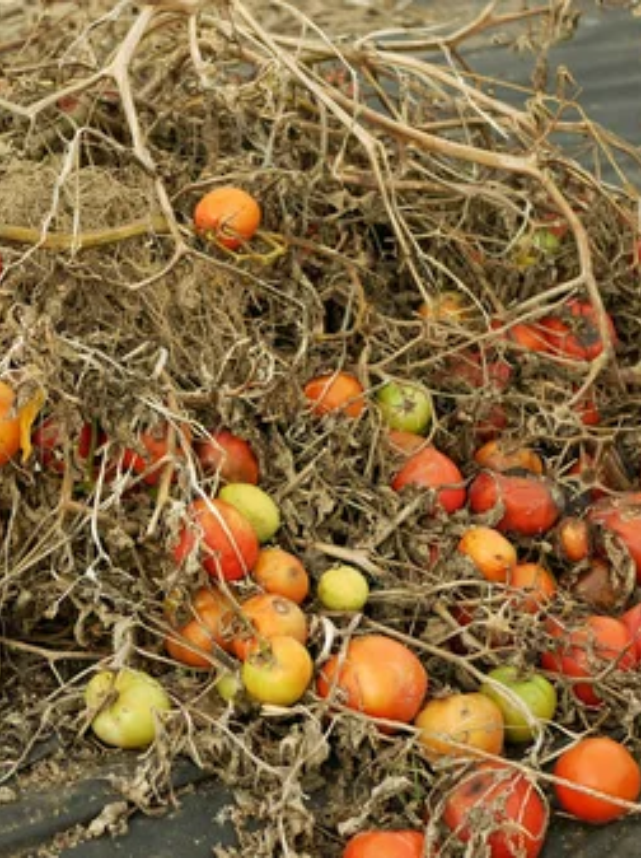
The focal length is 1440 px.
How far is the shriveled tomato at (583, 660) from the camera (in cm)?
256.8
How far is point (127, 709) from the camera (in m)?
2.465
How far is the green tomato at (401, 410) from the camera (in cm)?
298.4
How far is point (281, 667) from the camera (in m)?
2.424
